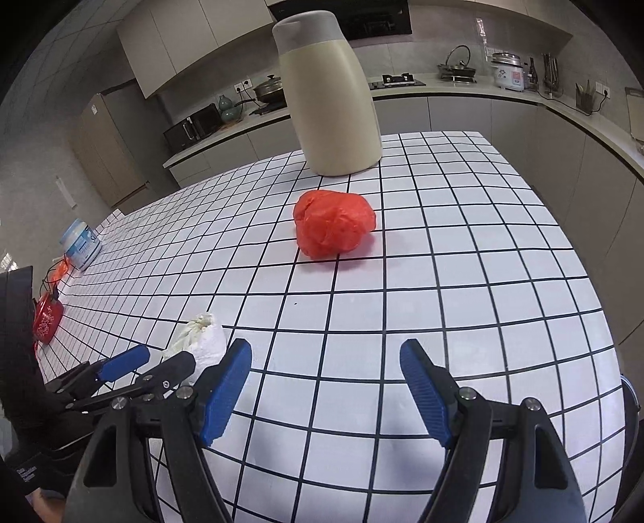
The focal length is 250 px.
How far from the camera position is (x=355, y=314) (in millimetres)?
193

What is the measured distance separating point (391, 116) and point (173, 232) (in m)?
1.390

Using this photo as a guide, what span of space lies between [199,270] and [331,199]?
198 millimetres

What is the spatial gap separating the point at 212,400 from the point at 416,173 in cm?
34.3

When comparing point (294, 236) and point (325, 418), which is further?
point (294, 236)

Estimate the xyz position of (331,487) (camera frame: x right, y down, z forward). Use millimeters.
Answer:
(5, 131, 112)

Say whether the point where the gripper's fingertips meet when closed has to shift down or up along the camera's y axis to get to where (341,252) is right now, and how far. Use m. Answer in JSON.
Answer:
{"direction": "up", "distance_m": 0.059}

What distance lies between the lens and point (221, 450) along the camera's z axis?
14.2cm

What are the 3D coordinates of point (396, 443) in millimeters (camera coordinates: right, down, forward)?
(45, 102, 122)

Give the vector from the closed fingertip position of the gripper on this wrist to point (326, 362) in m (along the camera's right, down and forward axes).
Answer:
(0.001, 0.026, 0.044)

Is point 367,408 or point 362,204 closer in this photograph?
point 367,408

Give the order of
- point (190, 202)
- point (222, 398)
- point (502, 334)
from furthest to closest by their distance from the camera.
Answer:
1. point (190, 202)
2. point (502, 334)
3. point (222, 398)

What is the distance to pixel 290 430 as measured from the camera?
14.5 centimetres

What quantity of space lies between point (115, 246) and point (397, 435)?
2.596 ft

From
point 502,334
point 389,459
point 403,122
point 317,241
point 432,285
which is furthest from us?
point 403,122

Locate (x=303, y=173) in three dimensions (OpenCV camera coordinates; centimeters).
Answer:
(-3.5, -17.6, 39.3)

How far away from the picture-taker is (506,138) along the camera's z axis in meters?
1.100

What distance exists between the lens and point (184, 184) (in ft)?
5.962

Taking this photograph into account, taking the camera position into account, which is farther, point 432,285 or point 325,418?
point 432,285

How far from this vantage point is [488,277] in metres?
0.176

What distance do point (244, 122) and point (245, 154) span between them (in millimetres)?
254

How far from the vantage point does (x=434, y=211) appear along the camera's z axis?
24.6 cm

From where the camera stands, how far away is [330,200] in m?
0.211

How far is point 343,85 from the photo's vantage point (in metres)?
0.249

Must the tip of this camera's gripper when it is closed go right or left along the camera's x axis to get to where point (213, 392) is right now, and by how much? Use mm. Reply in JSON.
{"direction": "left", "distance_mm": 41}

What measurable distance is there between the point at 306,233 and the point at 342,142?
0.179m

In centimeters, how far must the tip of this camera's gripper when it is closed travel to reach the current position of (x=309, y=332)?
6.7
